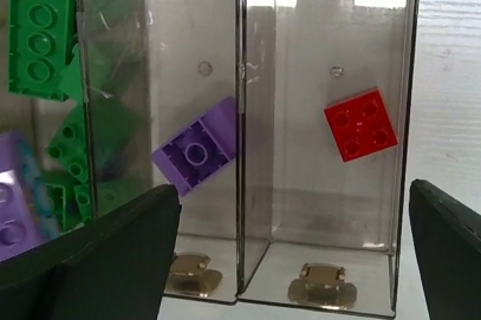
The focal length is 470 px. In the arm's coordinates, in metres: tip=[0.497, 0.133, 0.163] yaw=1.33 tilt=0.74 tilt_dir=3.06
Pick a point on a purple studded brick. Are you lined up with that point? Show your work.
Purple studded brick: at (197, 151)
Spot straight below the gripper: (329, 139)
Gap right in the picture ≈ -0.076 m
Gap up in the picture ≈ -0.007 m
Picture right, in the arm's axes = (cos(yaw), sin(yaw)) = (cos(1.33), sin(1.33)) = (0.238, 0.971)
Picture up, in the arm's axes = (-sin(yaw), cos(yaw)) = (-0.971, 0.238)
Move = gap right * picture right + gap up * picture up = -0.076 * (0.238, 0.971) + (-0.007) * (-0.971, 0.238) = (-0.011, -0.075) m
Target = tip + move = (0.497, 0.133) + (-0.011, -0.075) = (0.486, 0.058) m
Length of the move = sqrt((-0.011)^2 + (-0.075)^2) = 0.076 m
Lined up (within 0.02 m)? 0.076 >= 0.02, so no
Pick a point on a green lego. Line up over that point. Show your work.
Green lego: at (43, 19)
Spot straight below the gripper: (329, 139)
Gap right in the picture ≈ -0.164 m
Gap up in the picture ≈ 0.069 m
Picture right, in the arm's axes = (cos(yaw), sin(yaw)) = (cos(1.33), sin(1.33)) = (0.238, 0.971)
Picture up, in the arm's axes = (-sin(yaw), cos(yaw)) = (-0.971, 0.238)
Move = gap right * picture right + gap up * picture up = -0.164 * (0.238, 0.971) + 0.069 * (-0.971, 0.238) = (-0.106, -0.143) m
Target = tip + move = (0.497, 0.133) + (-0.106, -0.143) = (0.391, -0.010) m
Length of the move = sqrt((-0.106)^2 + (-0.143)^2) = 0.178 m
Already lined up (within 0.02 m)? 0.178 >= 0.02, so no
